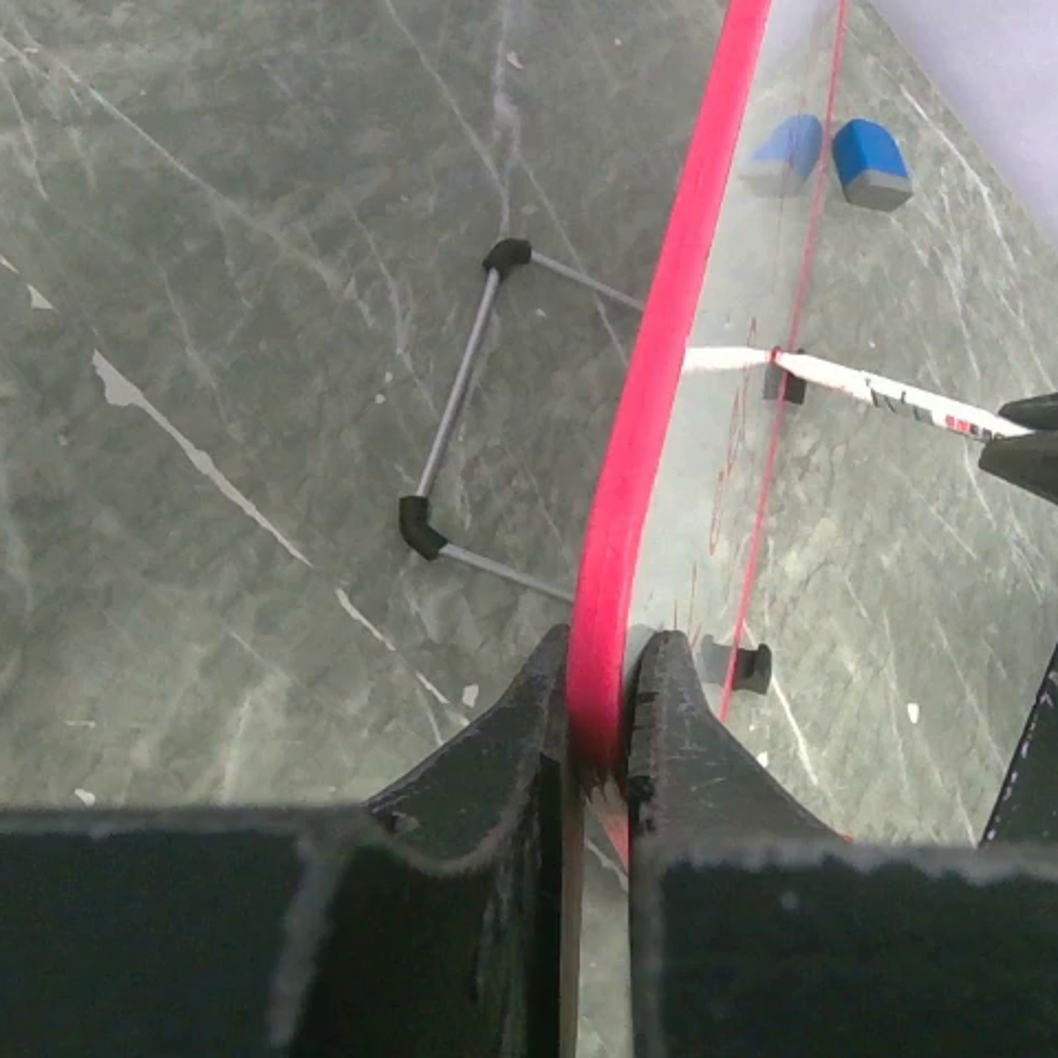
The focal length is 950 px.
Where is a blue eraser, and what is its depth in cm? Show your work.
Position in the image: (869, 164)
Edges: (854, 119), (885, 211)
Span in pixels = sqrt((885 - 854)^2 + (211 - 119)^2) = 97 px
Actual span: about 5.9 cm
Distance = focal length * actual span / span in pixels = 950 * 5.9 / 97 = 57.8 cm
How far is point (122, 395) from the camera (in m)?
0.316
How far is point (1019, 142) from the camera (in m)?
0.747
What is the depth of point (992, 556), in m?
0.567
